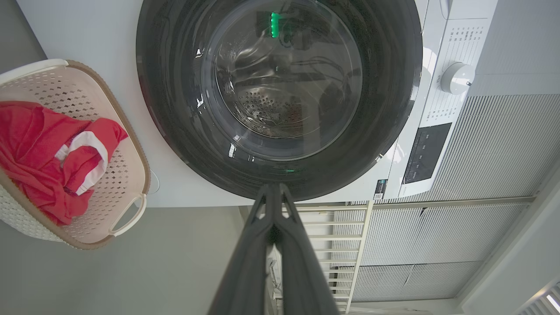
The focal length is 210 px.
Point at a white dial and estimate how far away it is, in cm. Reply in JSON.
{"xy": [457, 78], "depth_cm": 36.8}
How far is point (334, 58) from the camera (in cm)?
38.7
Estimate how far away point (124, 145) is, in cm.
45.9
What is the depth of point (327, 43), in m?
0.373
